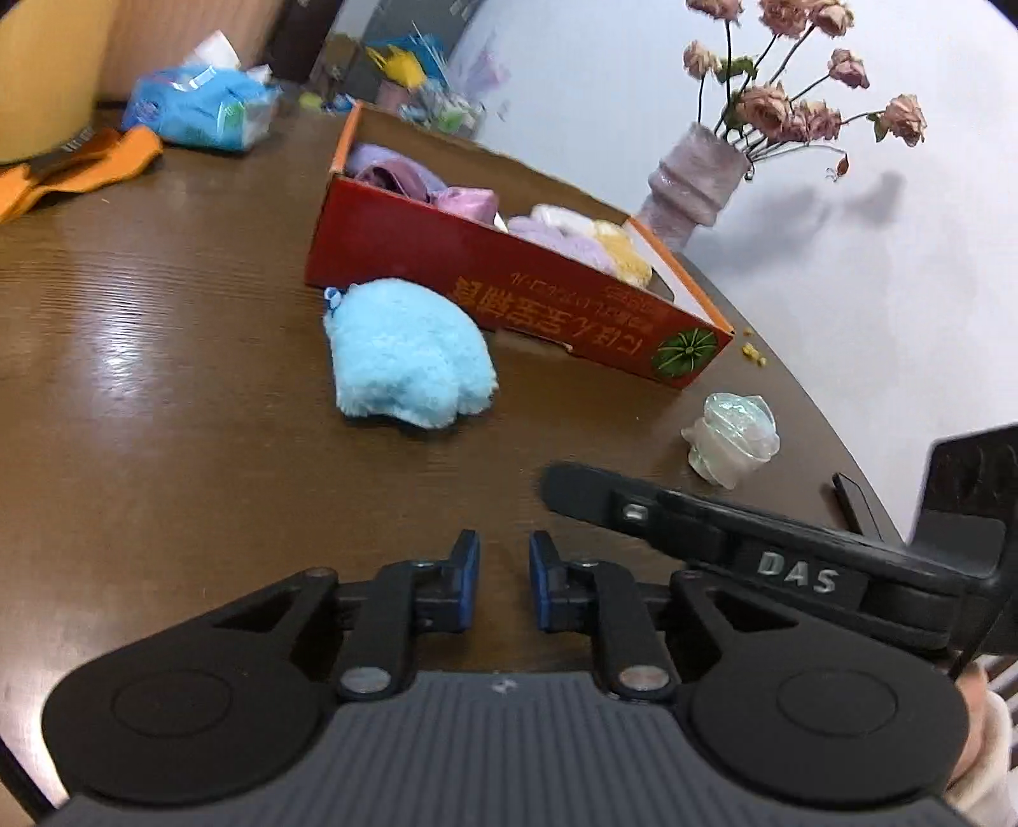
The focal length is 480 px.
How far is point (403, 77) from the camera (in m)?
1.963
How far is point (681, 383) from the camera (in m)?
0.391
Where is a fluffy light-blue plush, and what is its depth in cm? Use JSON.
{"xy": [408, 354], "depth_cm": 19.3}
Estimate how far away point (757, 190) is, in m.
0.767
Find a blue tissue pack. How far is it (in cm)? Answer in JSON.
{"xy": [204, 109], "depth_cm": 27.2}
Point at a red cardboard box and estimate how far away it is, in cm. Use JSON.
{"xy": [509, 287], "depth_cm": 27.7}
